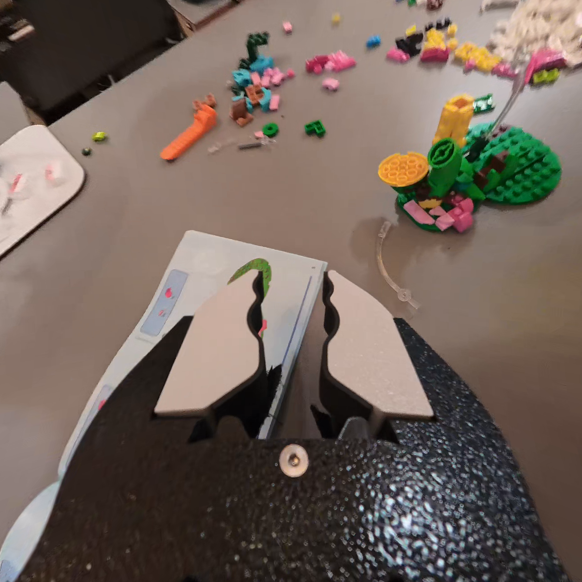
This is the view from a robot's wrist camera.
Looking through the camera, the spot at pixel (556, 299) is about 0.150 m away.
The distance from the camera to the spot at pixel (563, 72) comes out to 0.205 m.
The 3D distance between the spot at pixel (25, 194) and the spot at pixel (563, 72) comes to 0.525 m.
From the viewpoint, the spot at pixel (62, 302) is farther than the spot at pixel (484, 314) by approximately 0.061 m.
